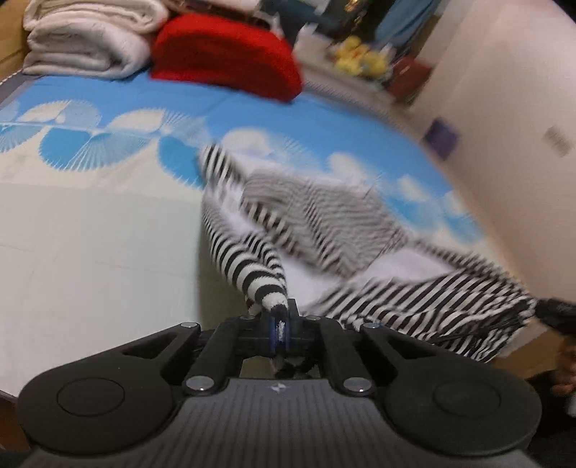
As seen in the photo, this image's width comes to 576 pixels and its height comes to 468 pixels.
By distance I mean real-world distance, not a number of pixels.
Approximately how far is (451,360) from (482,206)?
1676 mm

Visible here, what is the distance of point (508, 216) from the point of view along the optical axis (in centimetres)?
107.2

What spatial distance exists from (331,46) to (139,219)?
7.338 ft

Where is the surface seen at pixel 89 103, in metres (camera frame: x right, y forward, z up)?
(-0.533, 0.532, 0.379)

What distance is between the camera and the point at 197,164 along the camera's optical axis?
51.3 cm

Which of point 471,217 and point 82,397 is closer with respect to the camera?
point 82,397

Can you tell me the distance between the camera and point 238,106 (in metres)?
0.787

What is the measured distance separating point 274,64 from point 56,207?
2.680 feet

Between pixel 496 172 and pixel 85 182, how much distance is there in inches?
71.52

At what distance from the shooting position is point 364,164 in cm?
82.4

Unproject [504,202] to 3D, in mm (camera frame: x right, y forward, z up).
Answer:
(1263, 1101, 207)

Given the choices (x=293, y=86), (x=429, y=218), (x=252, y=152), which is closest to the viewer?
(x=252, y=152)

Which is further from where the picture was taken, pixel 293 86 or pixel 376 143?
pixel 376 143

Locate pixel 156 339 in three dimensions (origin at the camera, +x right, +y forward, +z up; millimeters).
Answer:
(-42, 79, -34)

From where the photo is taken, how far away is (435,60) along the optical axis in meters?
1.292

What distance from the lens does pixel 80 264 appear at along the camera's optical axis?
0.287m

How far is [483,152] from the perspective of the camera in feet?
4.047

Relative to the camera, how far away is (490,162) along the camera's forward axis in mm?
1187

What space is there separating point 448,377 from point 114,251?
38.6 centimetres

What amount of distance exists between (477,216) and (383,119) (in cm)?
83.6

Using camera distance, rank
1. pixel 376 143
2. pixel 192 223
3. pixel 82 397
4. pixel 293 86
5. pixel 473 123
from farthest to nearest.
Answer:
pixel 473 123 → pixel 376 143 → pixel 293 86 → pixel 192 223 → pixel 82 397

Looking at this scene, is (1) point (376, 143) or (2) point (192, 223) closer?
(2) point (192, 223)

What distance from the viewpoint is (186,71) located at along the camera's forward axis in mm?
773
